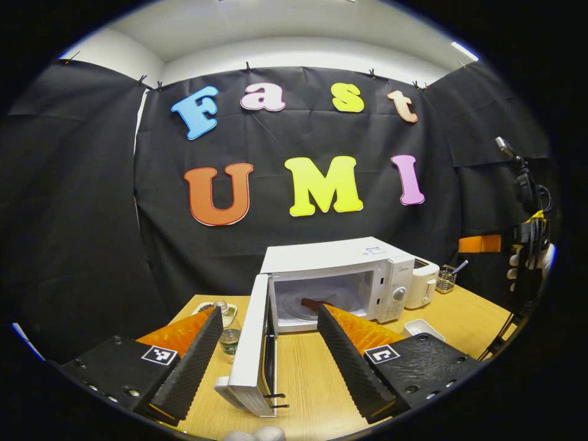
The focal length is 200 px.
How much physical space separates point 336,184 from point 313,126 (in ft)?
1.108

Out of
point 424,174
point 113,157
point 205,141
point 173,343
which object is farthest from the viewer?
point 424,174

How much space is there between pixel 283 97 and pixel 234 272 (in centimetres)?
99.9

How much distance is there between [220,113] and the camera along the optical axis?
76.9 cm

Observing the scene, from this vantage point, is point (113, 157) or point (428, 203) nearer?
point (113, 157)

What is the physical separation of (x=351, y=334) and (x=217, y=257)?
78.5 cm

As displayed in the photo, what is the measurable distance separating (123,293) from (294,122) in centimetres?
117.2

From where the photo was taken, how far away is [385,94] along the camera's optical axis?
83.6cm

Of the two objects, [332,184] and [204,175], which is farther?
[332,184]

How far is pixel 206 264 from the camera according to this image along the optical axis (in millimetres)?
774

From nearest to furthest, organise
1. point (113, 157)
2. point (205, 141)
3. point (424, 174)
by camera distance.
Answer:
1. point (113, 157)
2. point (205, 141)
3. point (424, 174)

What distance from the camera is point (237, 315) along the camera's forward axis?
1.861 ft

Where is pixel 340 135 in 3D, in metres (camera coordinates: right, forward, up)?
(0.241, 0.865, 0.476)

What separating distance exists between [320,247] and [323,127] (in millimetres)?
656

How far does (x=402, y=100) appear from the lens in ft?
2.713

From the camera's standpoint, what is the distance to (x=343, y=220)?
2.858 feet

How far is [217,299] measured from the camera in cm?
68.3

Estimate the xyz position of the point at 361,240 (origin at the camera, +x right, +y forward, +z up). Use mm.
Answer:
(238, 660, -78)

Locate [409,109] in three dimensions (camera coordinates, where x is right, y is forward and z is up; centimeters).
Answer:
(71.2, 83.2, 73.8)

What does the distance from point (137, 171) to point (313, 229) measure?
0.874 meters

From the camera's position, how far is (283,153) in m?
0.834

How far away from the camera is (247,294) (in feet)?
2.638
